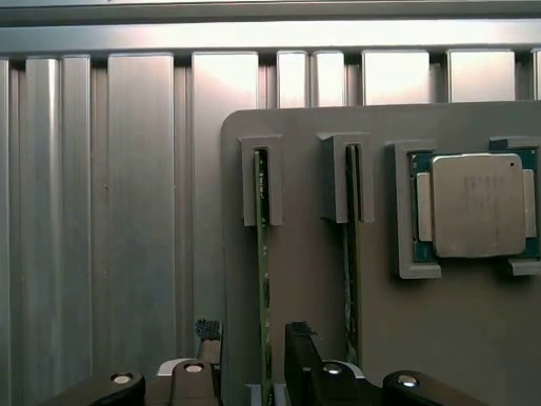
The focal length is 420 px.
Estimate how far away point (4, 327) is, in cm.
19.8
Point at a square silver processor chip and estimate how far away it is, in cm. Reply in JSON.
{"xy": [478, 187], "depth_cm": 17.0}
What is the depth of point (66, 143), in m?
0.199
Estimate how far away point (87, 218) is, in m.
0.198
